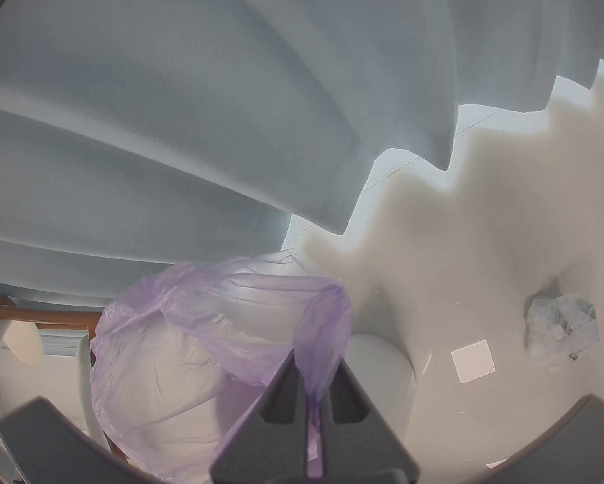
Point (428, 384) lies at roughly 24.6 centimeters from the camera.
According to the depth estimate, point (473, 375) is 20.3 centimeters from the camera.
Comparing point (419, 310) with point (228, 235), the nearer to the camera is point (419, 310).
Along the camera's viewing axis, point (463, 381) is 21.1 centimeters out.
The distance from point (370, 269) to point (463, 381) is 25.5 centimeters.
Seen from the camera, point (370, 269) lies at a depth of 35.5 centimeters.
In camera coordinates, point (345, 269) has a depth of 39.0 centimeters.
